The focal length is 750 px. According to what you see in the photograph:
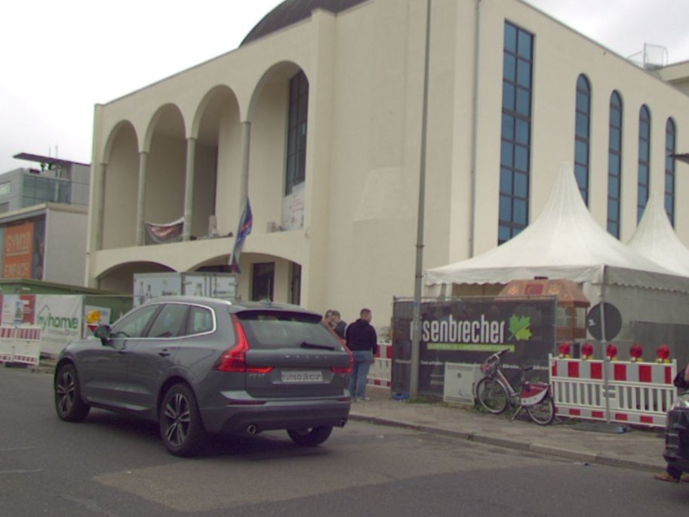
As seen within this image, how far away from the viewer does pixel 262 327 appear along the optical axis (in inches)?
284

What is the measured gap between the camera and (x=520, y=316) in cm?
1322

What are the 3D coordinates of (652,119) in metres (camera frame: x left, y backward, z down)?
(-12.62, -30.59, -5.51)

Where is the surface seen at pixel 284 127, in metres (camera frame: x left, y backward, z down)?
(2.39, -30.56, -5.13)

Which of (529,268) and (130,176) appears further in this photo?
(130,176)

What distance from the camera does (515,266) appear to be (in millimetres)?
17383

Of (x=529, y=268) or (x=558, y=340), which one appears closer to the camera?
(x=558, y=340)

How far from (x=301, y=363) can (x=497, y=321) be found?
23.4 feet

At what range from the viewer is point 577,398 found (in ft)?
46.4

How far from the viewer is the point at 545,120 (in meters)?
25.2

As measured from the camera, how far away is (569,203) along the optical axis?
18830 mm

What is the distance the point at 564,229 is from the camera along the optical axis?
59.5ft

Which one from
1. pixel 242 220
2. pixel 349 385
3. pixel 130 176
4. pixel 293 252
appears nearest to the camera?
pixel 349 385

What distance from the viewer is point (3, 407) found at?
10921 millimetres

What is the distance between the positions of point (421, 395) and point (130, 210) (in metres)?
28.9

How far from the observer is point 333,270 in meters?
25.3

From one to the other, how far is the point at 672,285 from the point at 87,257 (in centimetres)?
3462

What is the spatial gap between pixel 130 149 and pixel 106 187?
2452 mm

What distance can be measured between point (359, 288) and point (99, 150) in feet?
69.2

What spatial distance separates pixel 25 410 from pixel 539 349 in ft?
26.5

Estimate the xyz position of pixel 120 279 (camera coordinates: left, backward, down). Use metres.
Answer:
(11.47, -39.14, 1.05)

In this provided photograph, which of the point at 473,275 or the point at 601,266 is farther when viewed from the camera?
the point at 473,275

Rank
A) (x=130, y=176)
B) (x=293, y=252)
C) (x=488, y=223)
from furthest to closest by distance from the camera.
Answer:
(x=130, y=176), (x=293, y=252), (x=488, y=223)
